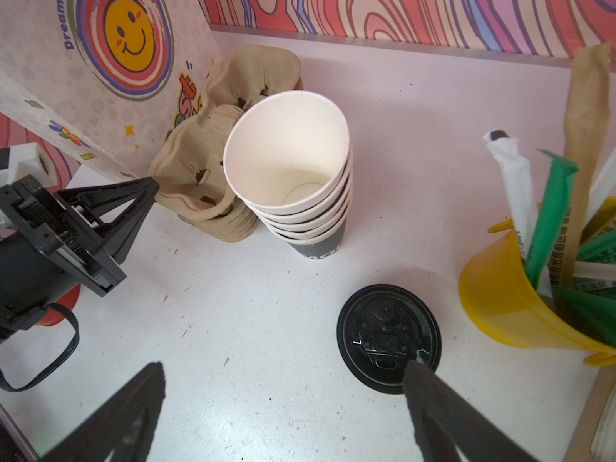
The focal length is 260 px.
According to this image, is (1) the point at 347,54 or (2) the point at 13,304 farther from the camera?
(1) the point at 347,54

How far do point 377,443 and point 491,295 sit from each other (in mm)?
171

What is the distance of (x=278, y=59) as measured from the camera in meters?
0.32

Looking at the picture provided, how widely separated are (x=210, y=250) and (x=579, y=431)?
0.41m

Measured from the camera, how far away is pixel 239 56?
1.060 feet

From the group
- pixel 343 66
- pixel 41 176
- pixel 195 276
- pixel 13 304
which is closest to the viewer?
pixel 13 304

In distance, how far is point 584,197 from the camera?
157mm

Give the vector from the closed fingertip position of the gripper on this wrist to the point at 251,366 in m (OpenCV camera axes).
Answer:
(-0.059, 0.101, 0.208)

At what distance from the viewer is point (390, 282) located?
0.31m

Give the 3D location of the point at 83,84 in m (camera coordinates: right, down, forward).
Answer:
(-0.206, -0.126, 0.217)

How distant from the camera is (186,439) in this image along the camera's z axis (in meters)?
0.29

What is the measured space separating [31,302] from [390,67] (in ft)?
1.66

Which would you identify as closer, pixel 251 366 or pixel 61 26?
pixel 61 26

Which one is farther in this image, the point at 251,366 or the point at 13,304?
the point at 251,366

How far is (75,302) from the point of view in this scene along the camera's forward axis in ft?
1.21

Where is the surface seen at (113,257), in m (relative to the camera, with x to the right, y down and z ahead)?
(-0.174, 0.022, 0.215)

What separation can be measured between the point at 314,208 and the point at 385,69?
336mm

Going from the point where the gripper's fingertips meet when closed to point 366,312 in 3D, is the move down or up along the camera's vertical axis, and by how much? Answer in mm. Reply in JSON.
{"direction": "down", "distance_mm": 28}

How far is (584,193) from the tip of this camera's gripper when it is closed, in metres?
0.18

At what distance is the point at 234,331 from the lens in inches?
12.59

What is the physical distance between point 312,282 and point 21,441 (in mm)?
440

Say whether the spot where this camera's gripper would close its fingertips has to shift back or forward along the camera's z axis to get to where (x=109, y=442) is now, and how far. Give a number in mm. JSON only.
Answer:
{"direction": "back", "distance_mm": 34}

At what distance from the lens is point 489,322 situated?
0.838ft

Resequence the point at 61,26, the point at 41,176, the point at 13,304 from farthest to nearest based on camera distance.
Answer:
the point at 41,176 → the point at 61,26 → the point at 13,304

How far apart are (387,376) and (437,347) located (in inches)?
2.02

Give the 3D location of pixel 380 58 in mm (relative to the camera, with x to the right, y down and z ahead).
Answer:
(114, -259, 428)

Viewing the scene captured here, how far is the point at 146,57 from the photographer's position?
0.27 m
